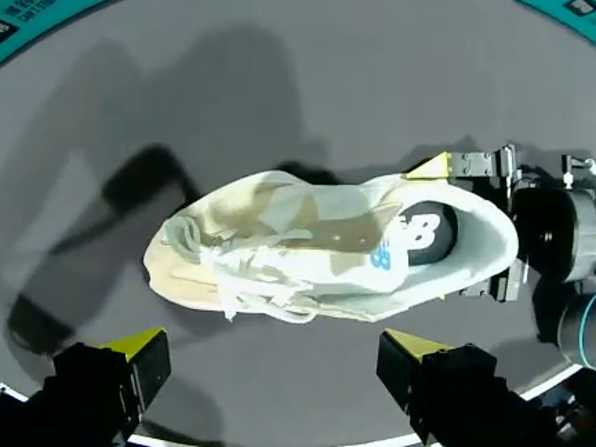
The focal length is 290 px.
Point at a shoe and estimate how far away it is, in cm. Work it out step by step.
Pixel: (276, 244)
Edge pixels: (328, 315), (332, 186)
Size in the image = √((332 - 328)² + (315 - 186)²) = 129 px
True size ≈ 8.5 cm
Distance = focal length × true size / size in the image = 290 × 8.5 / 129 = 19.1 cm
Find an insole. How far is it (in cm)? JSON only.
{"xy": [429, 222], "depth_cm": 22.1}
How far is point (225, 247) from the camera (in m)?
0.191
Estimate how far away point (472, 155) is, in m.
0.199
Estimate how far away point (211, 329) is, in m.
0.292
